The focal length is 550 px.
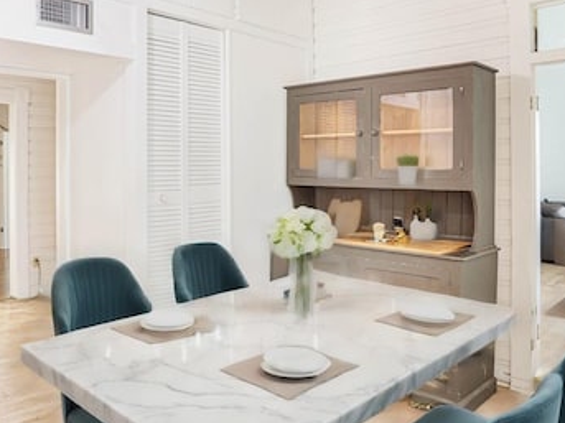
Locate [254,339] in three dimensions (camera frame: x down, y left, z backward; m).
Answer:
(0.43, 0.10, -1.89)

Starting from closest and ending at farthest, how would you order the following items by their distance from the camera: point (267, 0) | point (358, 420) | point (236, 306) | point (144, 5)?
point (358, 420), point (236, 306), point (144, 5), point (267, 0)

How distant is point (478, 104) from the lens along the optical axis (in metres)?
3.44

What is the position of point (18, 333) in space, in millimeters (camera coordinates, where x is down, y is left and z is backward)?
(986, 2116, -4244)

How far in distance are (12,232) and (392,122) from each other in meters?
3.77

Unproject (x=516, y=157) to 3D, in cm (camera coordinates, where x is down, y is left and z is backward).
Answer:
(-34, -141, -365)

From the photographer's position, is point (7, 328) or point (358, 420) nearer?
point (358, 420)

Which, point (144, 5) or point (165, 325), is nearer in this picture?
point (165, 325)

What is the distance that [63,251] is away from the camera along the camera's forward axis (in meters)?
3.81

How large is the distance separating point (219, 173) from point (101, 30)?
1265mm

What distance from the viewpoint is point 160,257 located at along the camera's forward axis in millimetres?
3413

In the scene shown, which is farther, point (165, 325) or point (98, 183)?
point (98, 183)

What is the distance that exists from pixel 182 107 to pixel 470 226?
2.02 meters

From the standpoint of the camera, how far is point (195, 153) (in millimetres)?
3588

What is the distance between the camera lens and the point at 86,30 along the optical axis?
2863mm

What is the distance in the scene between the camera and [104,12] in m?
2.94

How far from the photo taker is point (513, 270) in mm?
3731

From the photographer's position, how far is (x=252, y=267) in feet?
13.2

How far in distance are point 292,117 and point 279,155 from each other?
11.9 inches

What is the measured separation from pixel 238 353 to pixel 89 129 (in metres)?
2.24

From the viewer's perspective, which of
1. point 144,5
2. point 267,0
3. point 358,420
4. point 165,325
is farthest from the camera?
point 267,0

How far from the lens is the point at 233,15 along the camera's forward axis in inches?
147

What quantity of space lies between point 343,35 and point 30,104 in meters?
3.04
